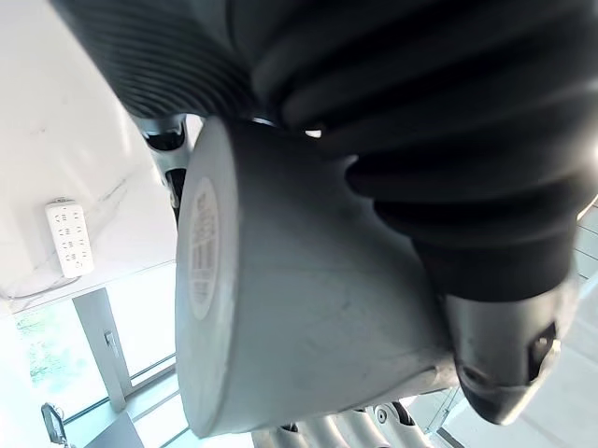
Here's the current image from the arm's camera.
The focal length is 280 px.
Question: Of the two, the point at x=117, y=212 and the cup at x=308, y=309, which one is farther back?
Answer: the point at x=117, y=212

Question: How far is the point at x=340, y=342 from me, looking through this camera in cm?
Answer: around 6.9 cm

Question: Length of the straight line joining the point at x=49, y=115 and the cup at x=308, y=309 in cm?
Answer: around 75.0 cm

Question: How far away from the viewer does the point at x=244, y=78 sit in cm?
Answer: around 7.3 cm

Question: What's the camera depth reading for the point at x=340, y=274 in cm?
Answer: around 6.9 cm

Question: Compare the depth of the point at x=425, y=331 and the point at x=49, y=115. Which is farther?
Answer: the point at x=49, y=115

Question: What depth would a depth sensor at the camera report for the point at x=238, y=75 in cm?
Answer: around 7.1 cm

